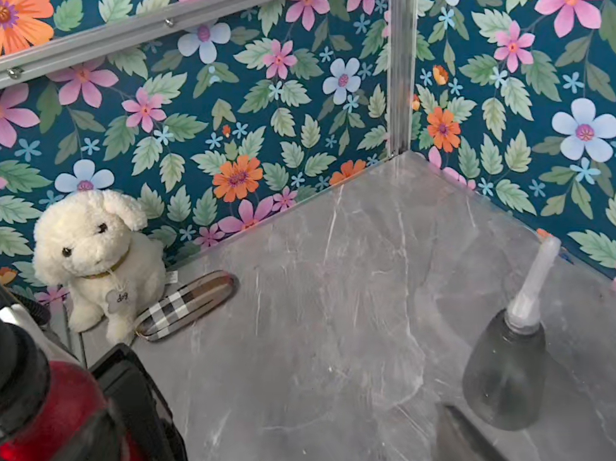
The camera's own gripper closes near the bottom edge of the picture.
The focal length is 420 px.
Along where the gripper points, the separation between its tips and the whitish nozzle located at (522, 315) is 26.3 cm.
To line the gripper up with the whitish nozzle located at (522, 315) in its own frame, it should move 25.3 cm right and 20.4 cm down.
